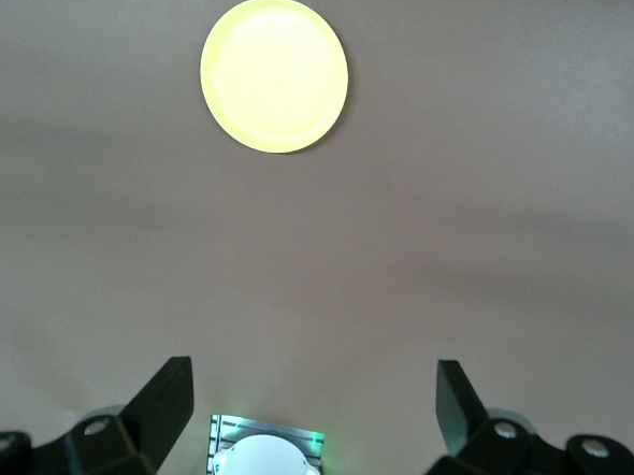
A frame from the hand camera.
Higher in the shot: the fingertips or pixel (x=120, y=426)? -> The fingertips.
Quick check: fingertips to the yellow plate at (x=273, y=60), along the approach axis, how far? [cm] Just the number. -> 38.6
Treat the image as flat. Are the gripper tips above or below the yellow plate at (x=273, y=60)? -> Below.
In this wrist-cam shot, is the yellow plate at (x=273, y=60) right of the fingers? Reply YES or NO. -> NO.
